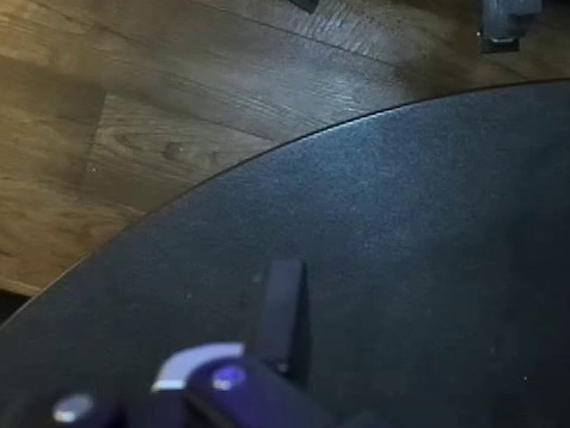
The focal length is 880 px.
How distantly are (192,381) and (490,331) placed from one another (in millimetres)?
404

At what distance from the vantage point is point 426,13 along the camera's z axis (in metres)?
1.31

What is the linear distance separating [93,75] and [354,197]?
0.97 meters

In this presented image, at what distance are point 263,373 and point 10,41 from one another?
137.6 centimetres

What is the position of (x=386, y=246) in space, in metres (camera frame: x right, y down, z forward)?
(0.059, 0.019, 0.502)

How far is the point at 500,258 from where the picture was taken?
19.47 inches

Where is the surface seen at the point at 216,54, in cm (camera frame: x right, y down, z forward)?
(-10.1, -24.4, 136.2)

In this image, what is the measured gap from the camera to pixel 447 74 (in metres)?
1.31

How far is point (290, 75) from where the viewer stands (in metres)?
1.35

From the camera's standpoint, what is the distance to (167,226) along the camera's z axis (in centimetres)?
52.0

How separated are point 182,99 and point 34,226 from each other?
307 mm

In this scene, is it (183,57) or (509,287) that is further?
(183,57)

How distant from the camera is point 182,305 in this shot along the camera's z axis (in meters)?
0.52

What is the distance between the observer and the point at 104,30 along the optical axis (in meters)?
1.38

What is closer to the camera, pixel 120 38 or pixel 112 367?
pixel 112 367

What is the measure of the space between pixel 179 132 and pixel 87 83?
0.16 m

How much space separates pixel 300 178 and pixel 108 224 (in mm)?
945

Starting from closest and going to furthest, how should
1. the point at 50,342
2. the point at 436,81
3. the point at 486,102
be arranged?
1. the point at 486,102
2. the point at 50,342
3. the point at 436,81

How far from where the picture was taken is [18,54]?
140.2 cm

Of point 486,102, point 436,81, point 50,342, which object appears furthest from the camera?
point 436,81

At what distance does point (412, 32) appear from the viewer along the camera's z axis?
51.68 inches

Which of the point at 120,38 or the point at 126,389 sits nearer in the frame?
the point at 126,389

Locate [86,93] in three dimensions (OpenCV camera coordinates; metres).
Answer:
(-0.301, -0.185, 1.394)
